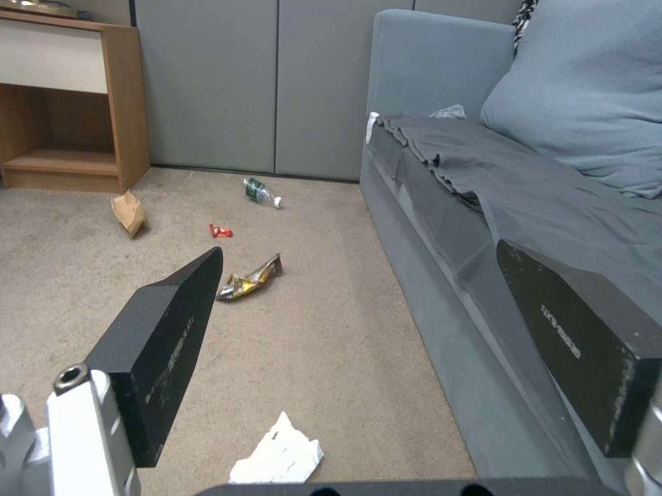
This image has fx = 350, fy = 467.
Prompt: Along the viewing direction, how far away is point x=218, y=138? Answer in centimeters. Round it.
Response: 151cm.

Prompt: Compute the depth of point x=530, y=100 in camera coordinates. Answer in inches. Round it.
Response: 32in.

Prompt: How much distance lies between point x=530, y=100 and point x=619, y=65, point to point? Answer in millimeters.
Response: 178mm.

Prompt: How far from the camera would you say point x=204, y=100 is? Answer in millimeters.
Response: 1429mm.

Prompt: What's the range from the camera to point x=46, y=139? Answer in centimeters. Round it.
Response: 140cm.

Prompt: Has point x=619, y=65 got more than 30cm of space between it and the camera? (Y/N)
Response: Y.

